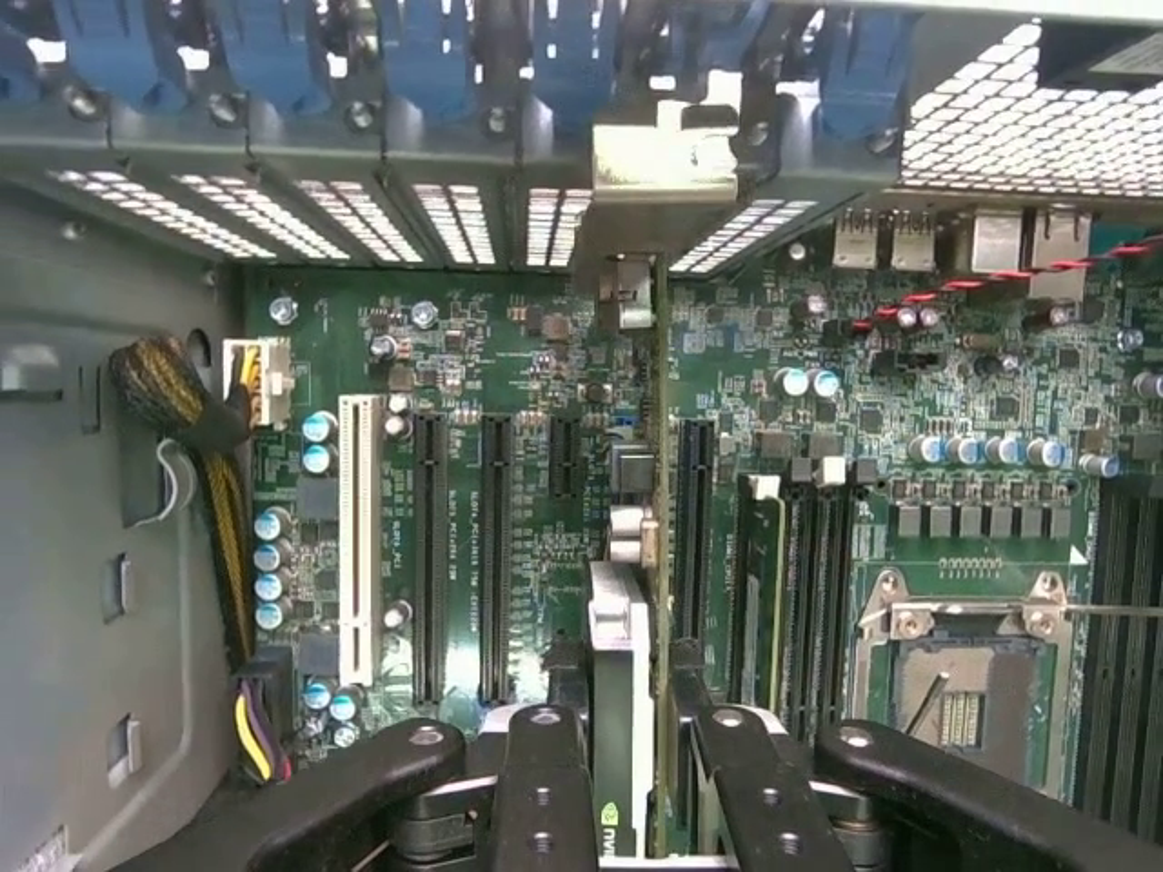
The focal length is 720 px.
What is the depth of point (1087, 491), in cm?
24.0
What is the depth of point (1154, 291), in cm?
23.6
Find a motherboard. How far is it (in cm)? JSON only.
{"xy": [891, 462], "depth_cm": 23.4}
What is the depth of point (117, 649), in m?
0.163
